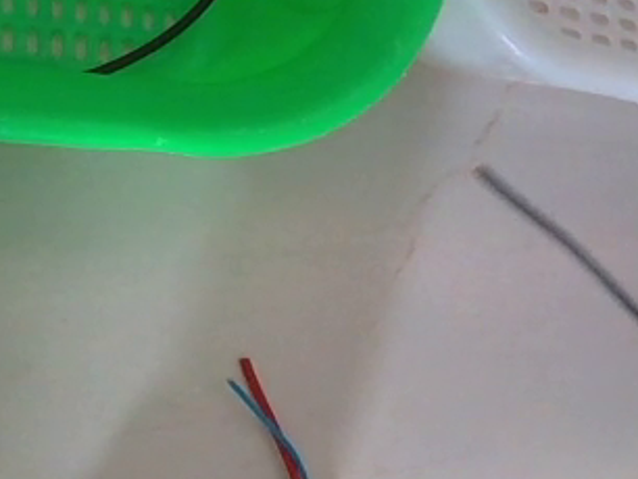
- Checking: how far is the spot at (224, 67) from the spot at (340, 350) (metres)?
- 0.100 metres
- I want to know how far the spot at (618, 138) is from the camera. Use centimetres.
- 33.8 centimetres
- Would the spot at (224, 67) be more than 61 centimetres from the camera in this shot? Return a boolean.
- False
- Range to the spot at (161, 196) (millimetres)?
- 268 millimetres
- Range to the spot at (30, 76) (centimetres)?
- 16.4 centimetres
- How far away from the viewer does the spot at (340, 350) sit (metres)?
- 0.282 metres
